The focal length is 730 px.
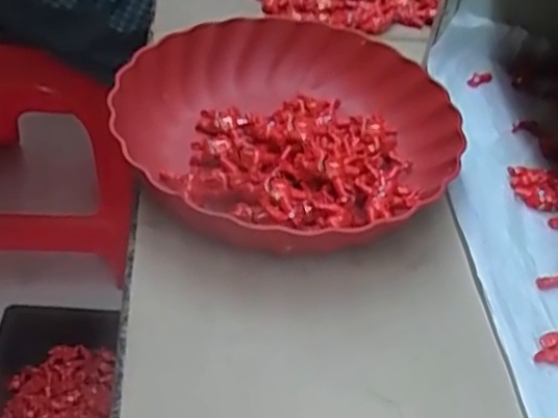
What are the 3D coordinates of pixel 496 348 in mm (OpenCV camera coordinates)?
(127, 82, 423)

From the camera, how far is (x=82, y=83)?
1077 mm

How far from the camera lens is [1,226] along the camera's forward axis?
1.245 m

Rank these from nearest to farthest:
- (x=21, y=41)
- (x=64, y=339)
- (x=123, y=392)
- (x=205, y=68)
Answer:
(x=123, y=392)
(x=205, y=68)
(x=21, y=41)
(x=64, y=339)

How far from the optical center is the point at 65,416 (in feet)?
3.580

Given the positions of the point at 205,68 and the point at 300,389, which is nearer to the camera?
the point at 300,389

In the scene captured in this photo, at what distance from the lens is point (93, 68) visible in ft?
3.400

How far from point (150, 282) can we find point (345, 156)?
0.157 meters

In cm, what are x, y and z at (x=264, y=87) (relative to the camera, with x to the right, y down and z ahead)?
(-1.1, -10.0, 60.1)

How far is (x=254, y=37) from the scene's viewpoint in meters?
0.587

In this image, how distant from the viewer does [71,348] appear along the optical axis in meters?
1.206

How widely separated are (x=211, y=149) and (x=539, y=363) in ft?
0.848

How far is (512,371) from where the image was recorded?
0.416 m

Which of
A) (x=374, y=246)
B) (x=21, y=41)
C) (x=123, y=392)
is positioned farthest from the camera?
(x=21, y=41)

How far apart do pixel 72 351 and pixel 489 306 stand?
2.987 ft

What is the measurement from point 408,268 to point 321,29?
22.6 centimetres

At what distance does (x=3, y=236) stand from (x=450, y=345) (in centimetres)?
101.7

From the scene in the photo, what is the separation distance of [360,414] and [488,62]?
0.337m

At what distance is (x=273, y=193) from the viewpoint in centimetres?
46.3

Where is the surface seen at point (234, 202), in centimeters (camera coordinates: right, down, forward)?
(-2.9, -0.4, 48.2)

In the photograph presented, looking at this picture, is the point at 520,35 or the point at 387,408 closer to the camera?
the point at 387,408

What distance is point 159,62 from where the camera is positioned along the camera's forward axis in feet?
1.807

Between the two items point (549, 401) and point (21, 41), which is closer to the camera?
point (549, 401)
